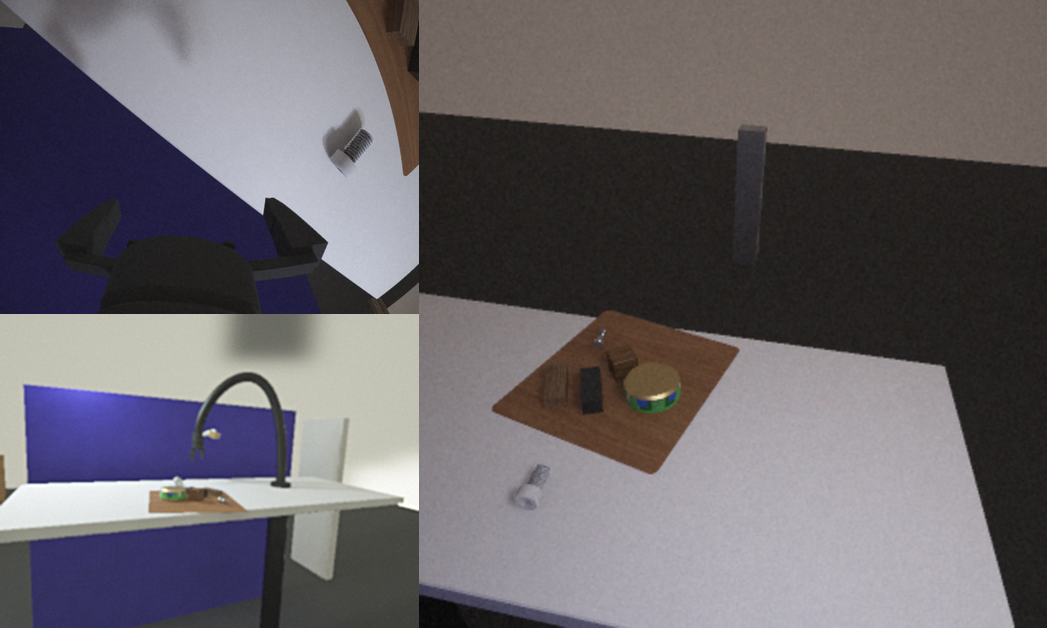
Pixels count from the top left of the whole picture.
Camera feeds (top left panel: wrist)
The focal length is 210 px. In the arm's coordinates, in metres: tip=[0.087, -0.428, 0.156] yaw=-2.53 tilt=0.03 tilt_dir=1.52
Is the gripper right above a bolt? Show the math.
Bolt: pixel (351, 154)
Where the gripper would land: (197, 151)
Error right in the image ≈ 0.160 m
Error up in the image ≈ 0.005 m
Image right, in the arm's axes = (cos(yaw), sin(yaw)) = (cos(-2.53), sin(-2.53)) = (-0.819, -0.574)
Image up, in the arm's axes = (-sin(yaw), cos(yaw)) = (0.574, -0.819)
Move = error right · image right + error up · image up = 0.160 · (-0.819, -0.574) + 0.005 · (0.574, -0.819) = (-0.128, -0.096) m
Goal = tip + move = (0.087, -0.428) + (-0.128, -0.096) = (-0.041, -0.524) m
Length of the move = √((-0.128)² + (-0.096)²) = 0.160 m
Lined up (within 0.02 m)? 0.160 ≥ 0.02, so no
